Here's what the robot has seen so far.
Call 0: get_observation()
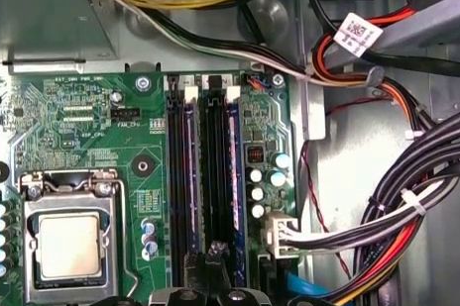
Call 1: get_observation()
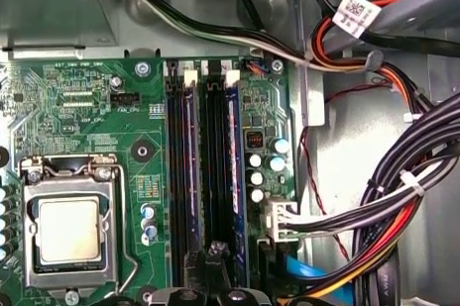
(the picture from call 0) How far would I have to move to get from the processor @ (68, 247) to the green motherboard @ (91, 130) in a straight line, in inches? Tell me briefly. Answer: The Euclidean distance from the processor @ (68, 247) to the green motherboard @ (91, 130) measures 2.4 in.
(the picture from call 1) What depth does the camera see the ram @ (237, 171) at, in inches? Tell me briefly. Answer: Relative to the camera, the ram @ (237, 171) sits at a depth of 7.5 in.
